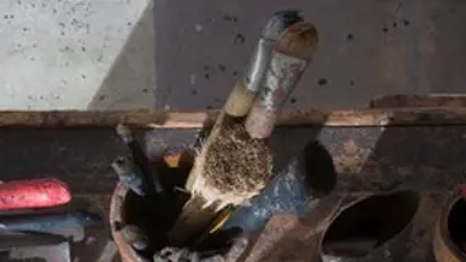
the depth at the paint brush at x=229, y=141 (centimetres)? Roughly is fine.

161 centimetres

